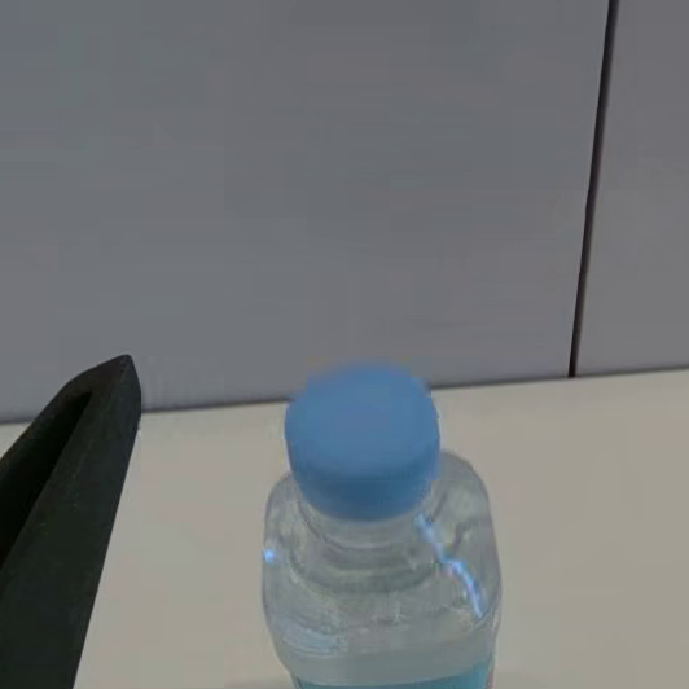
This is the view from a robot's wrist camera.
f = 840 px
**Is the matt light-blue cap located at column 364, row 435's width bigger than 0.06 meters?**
no

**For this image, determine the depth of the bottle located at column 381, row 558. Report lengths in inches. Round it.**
7 inches

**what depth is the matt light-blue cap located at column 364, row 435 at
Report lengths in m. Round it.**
0.17 meters

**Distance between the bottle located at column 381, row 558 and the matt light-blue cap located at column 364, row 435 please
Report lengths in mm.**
31 millimeters

